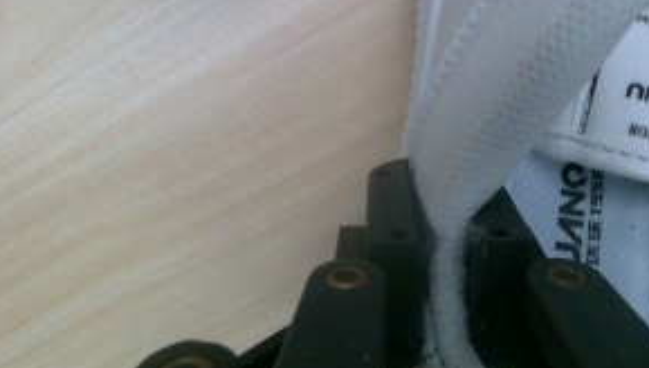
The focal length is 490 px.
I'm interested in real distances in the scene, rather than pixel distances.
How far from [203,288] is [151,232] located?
0.102 feet

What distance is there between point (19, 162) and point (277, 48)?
10.7 centimetres

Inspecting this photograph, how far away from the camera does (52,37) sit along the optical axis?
189 millimetres

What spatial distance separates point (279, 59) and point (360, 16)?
35 millimetres

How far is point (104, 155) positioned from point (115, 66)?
35 mm

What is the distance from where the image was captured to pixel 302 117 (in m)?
0.196

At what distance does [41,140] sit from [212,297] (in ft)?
0.292

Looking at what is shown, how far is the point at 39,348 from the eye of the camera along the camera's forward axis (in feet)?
0.706

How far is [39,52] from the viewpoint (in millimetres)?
190

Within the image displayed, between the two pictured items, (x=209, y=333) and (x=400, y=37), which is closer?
(x=400, y=37)

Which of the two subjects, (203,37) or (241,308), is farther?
(241,308)

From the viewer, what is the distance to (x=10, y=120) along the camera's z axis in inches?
7.70

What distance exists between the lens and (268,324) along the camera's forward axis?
0.701 ft

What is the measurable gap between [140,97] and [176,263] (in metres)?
0.068

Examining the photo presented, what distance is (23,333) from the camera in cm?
21.4

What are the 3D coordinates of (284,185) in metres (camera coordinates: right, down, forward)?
(-0.016, 0.000, 0.201)

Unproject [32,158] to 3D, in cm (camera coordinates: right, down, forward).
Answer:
(-11.0, -1.0, 19.9)

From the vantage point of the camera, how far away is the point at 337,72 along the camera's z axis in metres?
0.191

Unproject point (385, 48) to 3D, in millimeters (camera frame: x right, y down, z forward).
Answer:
(24, -54, 189)

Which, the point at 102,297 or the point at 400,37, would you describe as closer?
the point at 400,37

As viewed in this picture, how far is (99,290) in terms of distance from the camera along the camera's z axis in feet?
0.689
